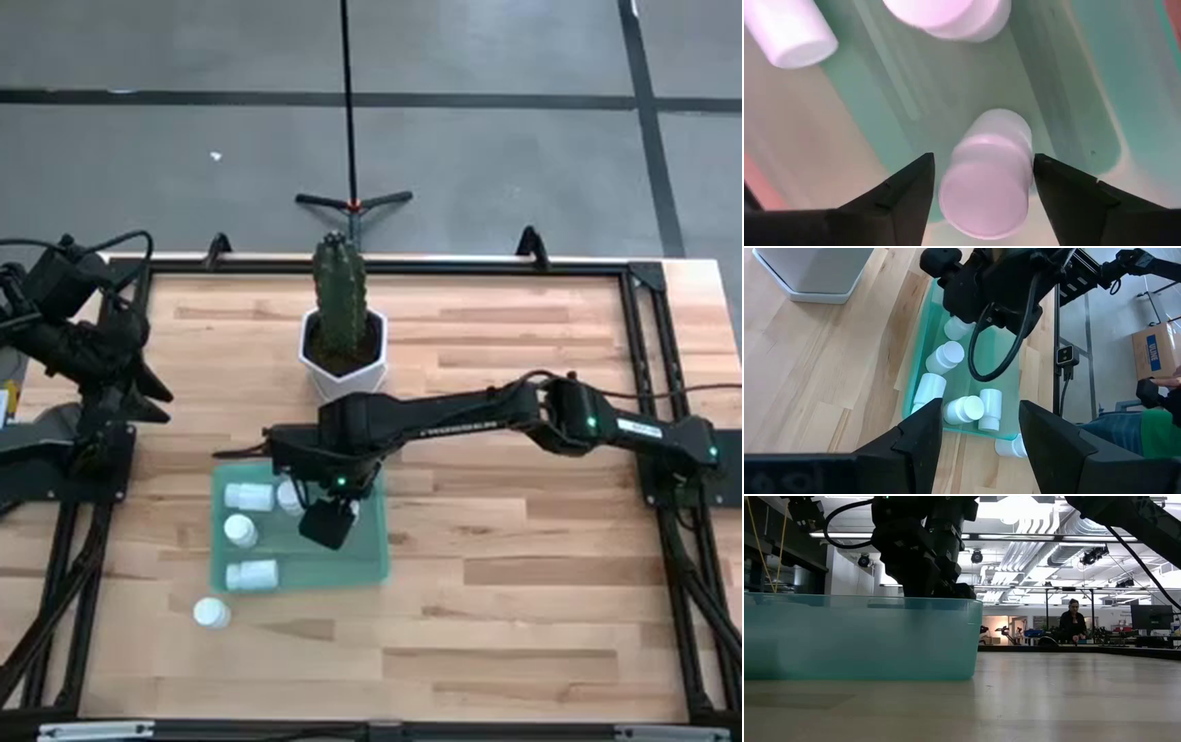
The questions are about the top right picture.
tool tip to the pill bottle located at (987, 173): 3 cm.
